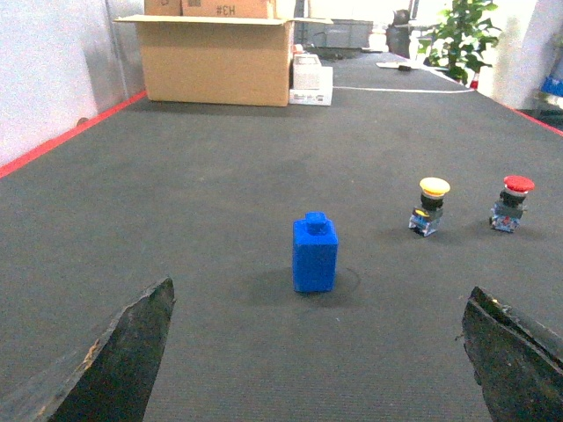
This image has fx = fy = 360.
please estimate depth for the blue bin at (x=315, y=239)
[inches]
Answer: Approx. 14.9 inches.
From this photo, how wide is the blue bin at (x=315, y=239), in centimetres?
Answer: Approx. 4.6 centimetres.
